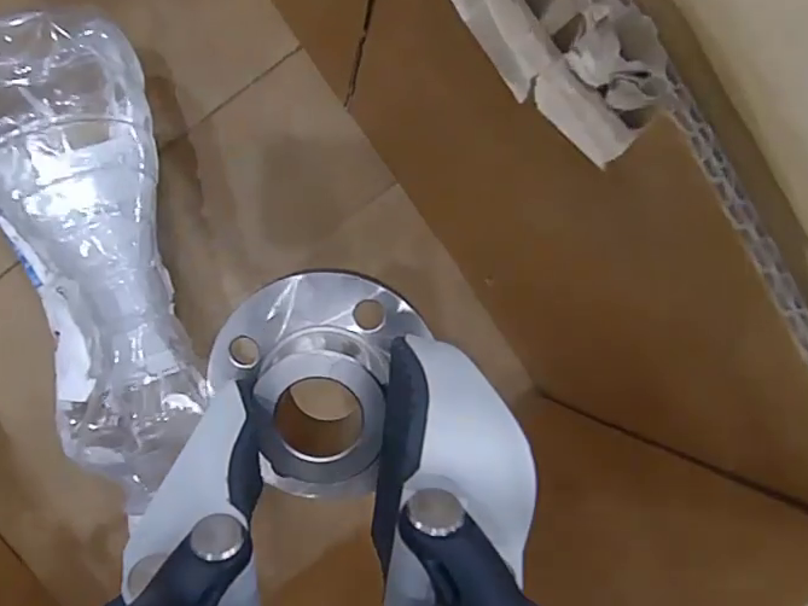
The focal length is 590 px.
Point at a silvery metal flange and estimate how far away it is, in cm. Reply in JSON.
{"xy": [325, 328], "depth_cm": 11.9}
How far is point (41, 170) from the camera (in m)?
0.167
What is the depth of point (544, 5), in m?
0.085
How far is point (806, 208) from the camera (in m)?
0.075
